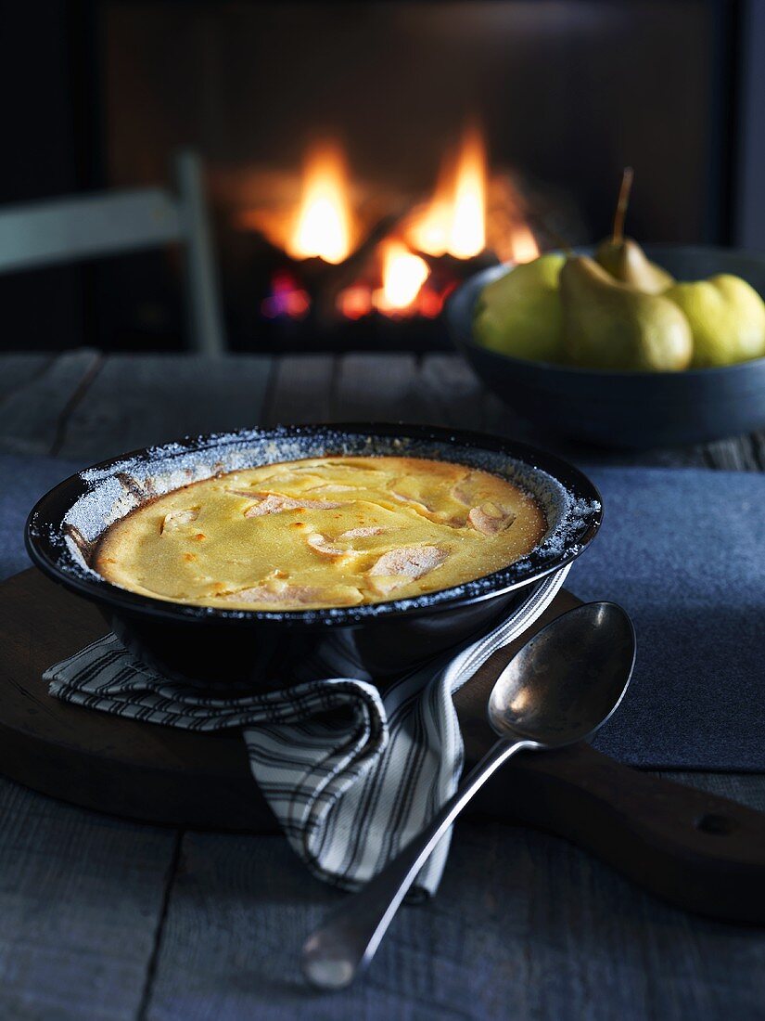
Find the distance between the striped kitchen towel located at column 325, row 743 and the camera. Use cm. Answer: 75.1
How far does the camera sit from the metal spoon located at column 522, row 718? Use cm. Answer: 77.4
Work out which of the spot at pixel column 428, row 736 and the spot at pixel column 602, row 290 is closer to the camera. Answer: spot at pixel column 428, row 736
